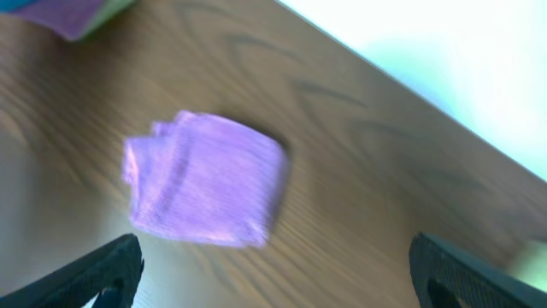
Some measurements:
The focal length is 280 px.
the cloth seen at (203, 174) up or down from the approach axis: Down.
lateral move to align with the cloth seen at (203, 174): Left by 6.9 centimetres.
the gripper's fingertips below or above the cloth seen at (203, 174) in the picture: Below.
